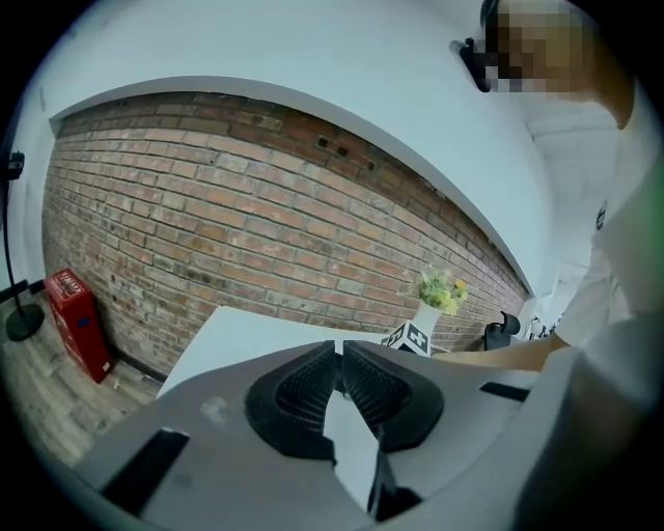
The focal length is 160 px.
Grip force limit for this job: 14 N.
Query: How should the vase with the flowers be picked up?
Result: Gently, by the vase, keeping it upright.
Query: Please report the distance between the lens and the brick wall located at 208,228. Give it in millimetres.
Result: Estimated at 440 mm.
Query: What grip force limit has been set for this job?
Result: The grip force limit is set at 14 N.
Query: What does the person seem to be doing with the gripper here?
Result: Possibly demonstrating gripper handling near a table.
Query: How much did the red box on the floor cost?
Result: Can't tell from the photo.
